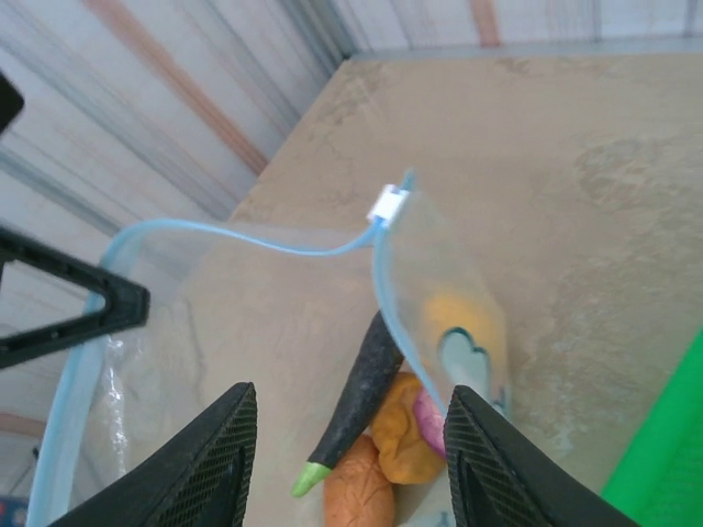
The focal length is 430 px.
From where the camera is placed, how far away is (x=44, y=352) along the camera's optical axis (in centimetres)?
16.4

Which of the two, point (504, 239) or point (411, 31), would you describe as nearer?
point (504, 239)

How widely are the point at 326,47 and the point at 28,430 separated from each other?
2.526 feet

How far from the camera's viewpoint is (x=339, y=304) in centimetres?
48.3

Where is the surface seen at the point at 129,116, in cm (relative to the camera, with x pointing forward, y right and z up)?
(59.4, -30.4, 19.9)

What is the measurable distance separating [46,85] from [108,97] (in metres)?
0.068

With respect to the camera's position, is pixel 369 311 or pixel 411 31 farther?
pixel 411 31

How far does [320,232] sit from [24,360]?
1.362 feet

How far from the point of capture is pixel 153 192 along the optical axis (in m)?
0.646

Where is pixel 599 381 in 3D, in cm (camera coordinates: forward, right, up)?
(32.2, 18.8, -9.1)

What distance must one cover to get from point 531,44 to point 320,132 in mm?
316

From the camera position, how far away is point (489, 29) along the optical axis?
1.920ft

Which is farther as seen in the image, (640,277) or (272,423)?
(272,423)

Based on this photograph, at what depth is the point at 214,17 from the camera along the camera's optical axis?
24.89 inches

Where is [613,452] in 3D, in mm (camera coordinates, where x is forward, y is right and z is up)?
(297, 183, -133)

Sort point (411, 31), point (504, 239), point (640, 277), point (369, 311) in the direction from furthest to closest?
point (411, 31) → point (369, 311) → point (504, 239) → point (640, 277)

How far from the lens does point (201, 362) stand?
54.1 centimetres

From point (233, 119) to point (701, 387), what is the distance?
674mm

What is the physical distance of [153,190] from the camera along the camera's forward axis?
645 mm

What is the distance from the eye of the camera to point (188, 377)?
533mm

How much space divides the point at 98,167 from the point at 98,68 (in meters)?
0.126

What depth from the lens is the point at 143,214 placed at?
0.644m

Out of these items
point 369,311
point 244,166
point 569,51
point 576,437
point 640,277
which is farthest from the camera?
point 244,166
